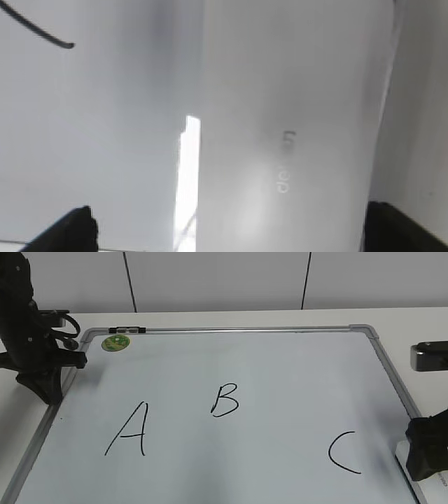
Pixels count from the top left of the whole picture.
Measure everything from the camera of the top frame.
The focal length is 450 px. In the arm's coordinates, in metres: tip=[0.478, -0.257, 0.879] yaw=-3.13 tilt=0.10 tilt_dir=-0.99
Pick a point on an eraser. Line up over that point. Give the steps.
Eraser: pixel (292, 130)
Where the gripper would land: (233, 162)
Error right in the picture ≈ 0.021 m
Error up in the picture ≈ 0.012 m
Picture right, in the arm's axes = (cos(yaw), sin(yaw)) = (cos(-3.13), sin(-3.13)) = (-1.000, -0.012)
Picture up, in the arm's axes = (-sin(yaw), cos(yaw)) = (0.012, -1.000)
Move = error right × picture right + error up × picture up = 0.021 × (-1.000, -0.012) + 0.012 × (0.012, -1.000) = (-0.021, -0.012) m
Target = tip + move = (0.478, -0.257) + (-0.021, -0.012) = (0.457, -0.269) m
Distance to move = √((-0.021)² + (-0.012)²) = 0.024 m
Already lined up (within 0.02 m)? 0.024 ≥ 0.02, so no
